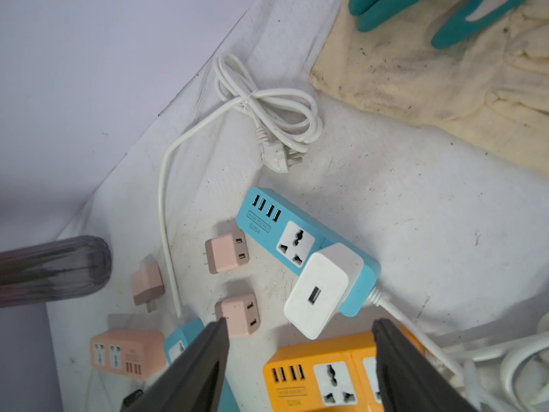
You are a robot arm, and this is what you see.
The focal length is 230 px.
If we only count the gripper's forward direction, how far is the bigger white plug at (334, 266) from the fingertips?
~0.063 m
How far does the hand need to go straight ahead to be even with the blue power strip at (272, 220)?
~0.151 m
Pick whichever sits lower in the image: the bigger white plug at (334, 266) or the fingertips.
the fingertips
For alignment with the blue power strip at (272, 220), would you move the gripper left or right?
left
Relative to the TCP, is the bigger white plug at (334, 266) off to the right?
yes
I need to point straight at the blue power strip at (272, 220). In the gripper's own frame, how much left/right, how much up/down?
0.029 m to the left, 0.040 m down
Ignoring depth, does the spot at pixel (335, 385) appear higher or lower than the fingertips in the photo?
lower
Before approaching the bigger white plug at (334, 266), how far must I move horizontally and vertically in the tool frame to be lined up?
0.025 m to the right, 0.022 m down
